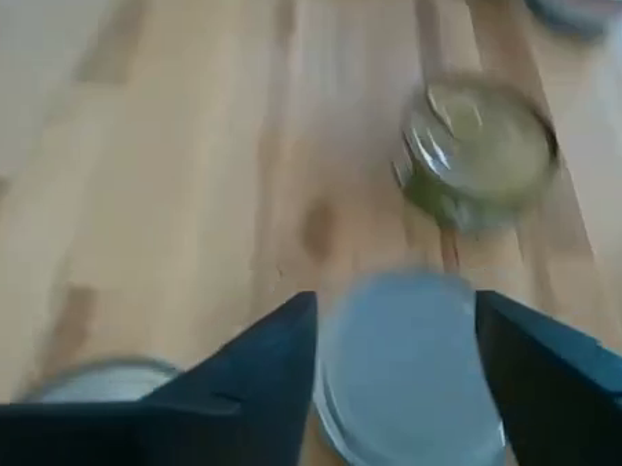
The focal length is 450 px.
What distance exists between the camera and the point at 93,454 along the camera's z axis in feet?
0.126

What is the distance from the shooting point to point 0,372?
0.195 metres

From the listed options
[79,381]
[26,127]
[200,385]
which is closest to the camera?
[200,385]

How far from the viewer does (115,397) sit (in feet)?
0.523

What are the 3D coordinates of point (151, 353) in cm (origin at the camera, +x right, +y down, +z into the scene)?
(-6.8, 5.2, 20.0)

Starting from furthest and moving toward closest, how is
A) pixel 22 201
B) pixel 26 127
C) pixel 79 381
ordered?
pixel 26 127, pixel 22 201, pixel 79 381

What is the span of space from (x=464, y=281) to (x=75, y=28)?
283 millimetres

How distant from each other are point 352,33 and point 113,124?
0.546ft

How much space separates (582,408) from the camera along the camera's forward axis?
6.0 centimetres

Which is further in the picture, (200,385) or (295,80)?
(295,80)

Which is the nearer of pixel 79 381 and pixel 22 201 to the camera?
pixel 79 381

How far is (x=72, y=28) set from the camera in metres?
0.298

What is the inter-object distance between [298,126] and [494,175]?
11.6 centimetres

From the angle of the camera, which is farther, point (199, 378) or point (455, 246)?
point (455, 246)

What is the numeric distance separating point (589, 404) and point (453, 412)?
0.111 metres

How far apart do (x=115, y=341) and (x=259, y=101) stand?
0.155 metres

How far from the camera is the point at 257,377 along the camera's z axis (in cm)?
6.7

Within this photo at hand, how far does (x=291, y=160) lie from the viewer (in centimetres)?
25.4

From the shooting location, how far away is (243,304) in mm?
212

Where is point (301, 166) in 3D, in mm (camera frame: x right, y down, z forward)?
(-5, -37, 252)

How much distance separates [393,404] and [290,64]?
22.0cm

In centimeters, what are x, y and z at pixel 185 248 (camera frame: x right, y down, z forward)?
(-6.0, 0.8, 22.5)

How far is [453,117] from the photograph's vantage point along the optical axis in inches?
8.95
